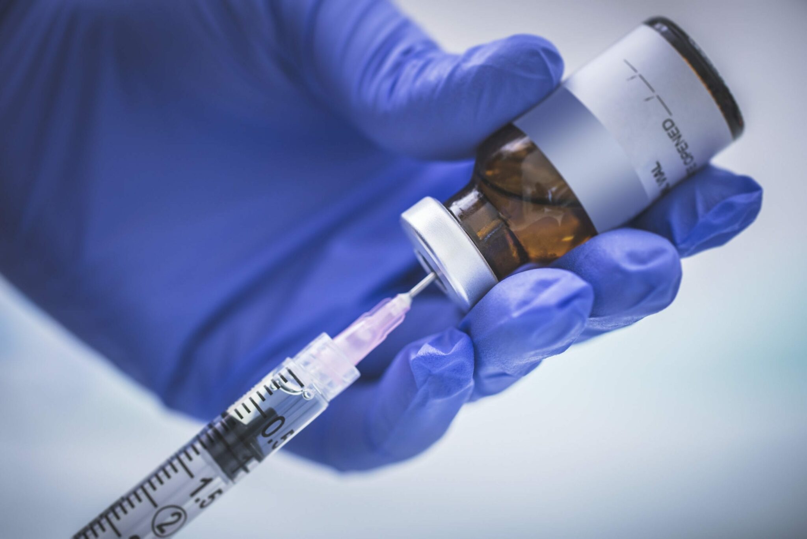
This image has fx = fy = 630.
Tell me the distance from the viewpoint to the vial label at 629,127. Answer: 10.4 cm
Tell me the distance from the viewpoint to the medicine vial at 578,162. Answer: 10.4 cm
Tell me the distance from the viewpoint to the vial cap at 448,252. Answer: 10.5 cm
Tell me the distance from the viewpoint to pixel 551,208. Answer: 10.6 cm
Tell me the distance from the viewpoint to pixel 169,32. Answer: 13.7 cm
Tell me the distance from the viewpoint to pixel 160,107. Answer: 14.4 cm
